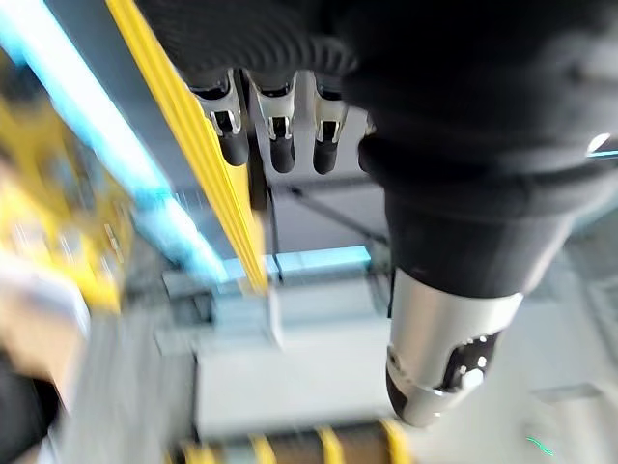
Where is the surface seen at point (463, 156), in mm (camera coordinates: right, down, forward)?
(29, -17, 58)

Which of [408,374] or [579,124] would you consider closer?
[579,124]

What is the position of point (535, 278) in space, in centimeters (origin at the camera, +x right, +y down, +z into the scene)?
(5.4, 0.9, 7.3)

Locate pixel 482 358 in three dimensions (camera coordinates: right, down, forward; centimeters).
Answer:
(6.0, 4.3, 10.6)

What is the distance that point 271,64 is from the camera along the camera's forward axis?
0.242 feet

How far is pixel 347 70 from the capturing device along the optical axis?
0.064m

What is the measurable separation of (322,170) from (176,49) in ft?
0.409

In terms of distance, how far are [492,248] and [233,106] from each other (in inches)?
4.82

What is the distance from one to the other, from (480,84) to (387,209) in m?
0.042

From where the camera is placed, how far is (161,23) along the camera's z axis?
0.240 ft

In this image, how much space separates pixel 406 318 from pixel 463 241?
50mm

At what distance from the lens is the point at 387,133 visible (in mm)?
67

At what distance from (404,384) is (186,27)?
15.2 cm

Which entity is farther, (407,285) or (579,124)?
(407,285)

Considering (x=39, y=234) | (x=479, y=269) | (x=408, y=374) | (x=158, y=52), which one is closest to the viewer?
(x=479, y=269)

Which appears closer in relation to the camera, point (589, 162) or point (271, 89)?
point (589, 162)

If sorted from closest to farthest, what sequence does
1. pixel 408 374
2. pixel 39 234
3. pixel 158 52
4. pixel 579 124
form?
pixel 579 124
pixel 408 374
pixel 158 52
pixel 39 234

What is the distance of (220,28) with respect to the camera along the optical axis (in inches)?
2.70

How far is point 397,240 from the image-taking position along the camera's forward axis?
0.090 meters

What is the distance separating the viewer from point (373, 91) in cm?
6.1

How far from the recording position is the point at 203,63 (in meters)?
0.083

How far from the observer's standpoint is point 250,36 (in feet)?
0.223

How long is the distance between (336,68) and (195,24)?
0.036 metres
